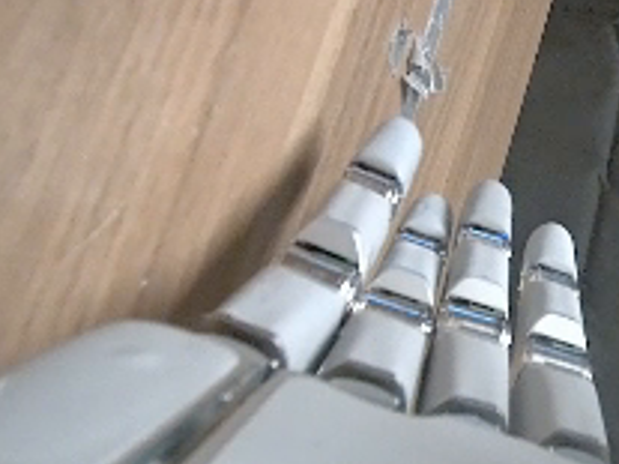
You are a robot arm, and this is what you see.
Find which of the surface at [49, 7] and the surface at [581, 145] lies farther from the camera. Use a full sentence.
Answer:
Between the surface at [49, 7] and the surface at [581, 145], the one lying at greater depth is the surface at [581, 145].
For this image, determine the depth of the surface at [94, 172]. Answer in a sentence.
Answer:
The camera's distance to the surface at [94, 172] comes out to 130 millimeters.
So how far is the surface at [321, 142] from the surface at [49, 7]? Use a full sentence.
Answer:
In the real scene, the surface at [321, 142] and the surface at [49, 7] are separated by 99 millimeters, point to point.
